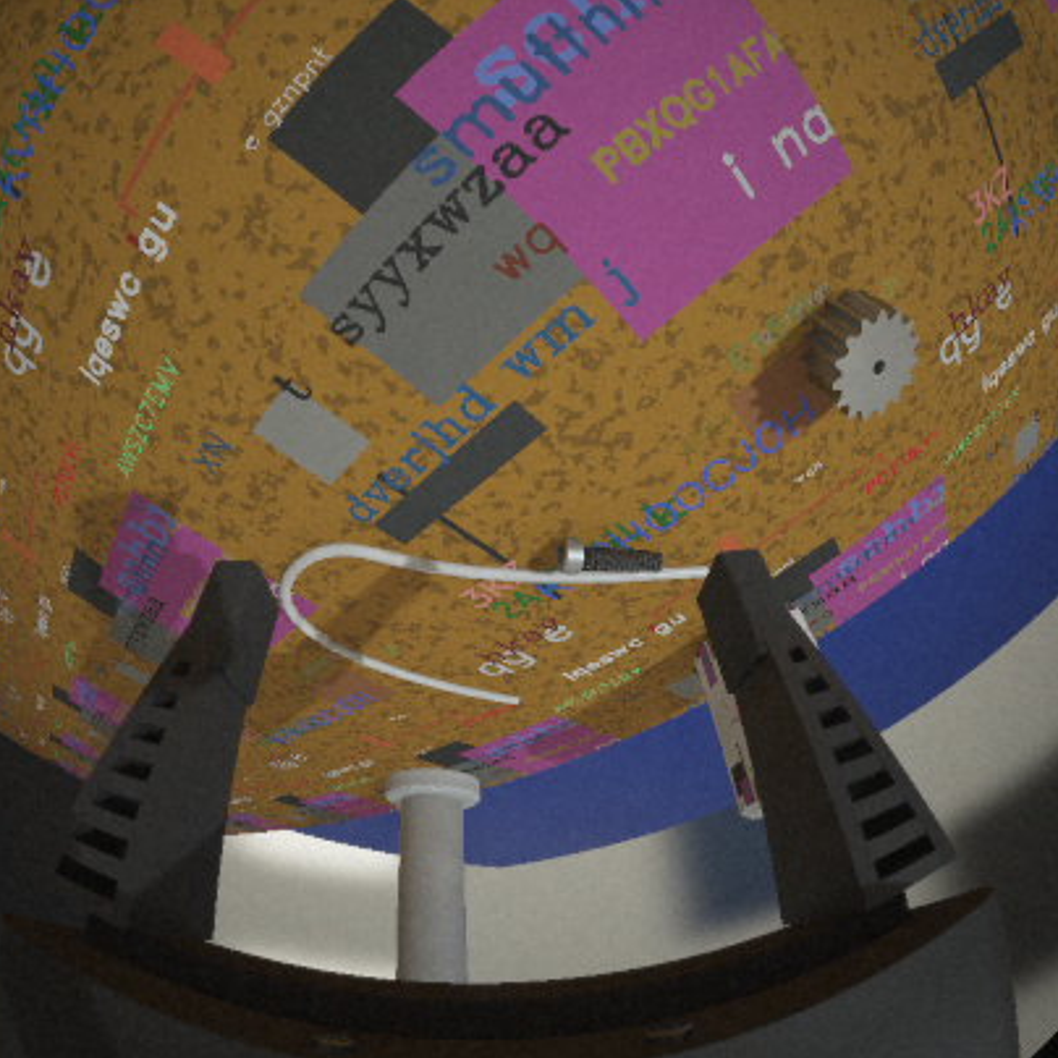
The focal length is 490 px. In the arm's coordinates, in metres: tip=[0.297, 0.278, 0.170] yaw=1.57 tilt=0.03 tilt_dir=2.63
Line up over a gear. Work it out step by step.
Gear: pixel (860, 352)
Where the gripper would land: (480, 393)
Error right in the picture ≈ 0.129 m
Error up in the picture ≈ 0.029 m
Picture right, in the arm's axes = (cos(yaw), sin(yaw)) = (cos(1.57), sin(1.57)) = (0.001, 1.000)
Picture up, in the arm's axes = (-sin(yaw), cos(yaw)) = (-1.000, 0.001)
Move = error right · picture right + error up · picture up = 0.129 · (0.001, 1.000) + 0.029 · (-1.000, 0.001) = (-0.029, 0.129) m
Target = tip + move = (0.297, 0.278) + (-0.029, 0.129) = (0.268, 0.407) m
Distance to move = √((-0.029)² + 0.129²) = 0.132 m
Lined up already (within 0.02 m)? 0.132 ≥ 0.02, so no
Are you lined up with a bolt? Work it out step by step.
Bolt: pixel (606, 559)
Where the gripper would land: (480, 393)
Error right in the picture ≈ 0.051 m
Error up in the picture ≈ -0.073 m
Picture right, in the arm's axes = (cos(yaw), sin(yaw)) = (cos(1.57), sin(1.57)) = (0.001, 1.000)
Picture up, in the arm's axes = (-sin(yaw), cos(yaw)) = (-1.000, 0.001)
Move = error right · picture right + error up · picture up = 0.051 · (0.001, 1.000) + (-0.073) · (-1.000, 0.001) = (0.073, 0.051) m
Target = tip + move = (0.297, 0.278) + (0.073, 0.051) = (0.370, 0.329) m
Distance to move = √(0.073² + 0.051²) = 0.089 m
Lined up (within 0.02 m)? 0.089 ≥ 0.02, so no
